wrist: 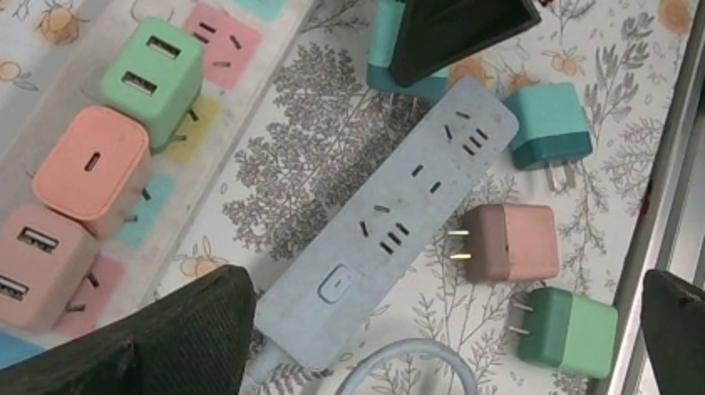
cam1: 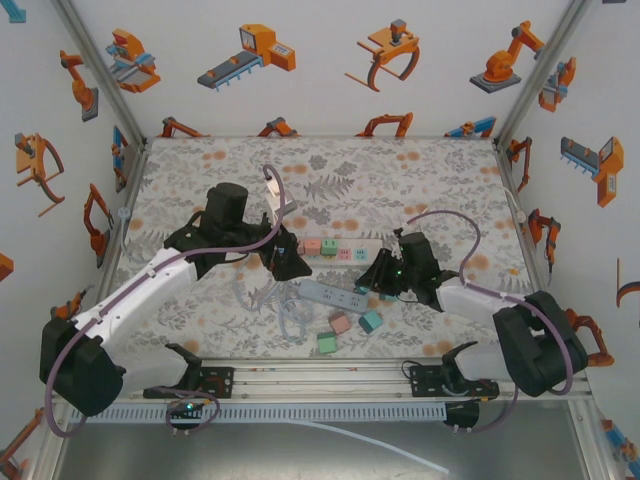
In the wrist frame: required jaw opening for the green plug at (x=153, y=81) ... 36 mm
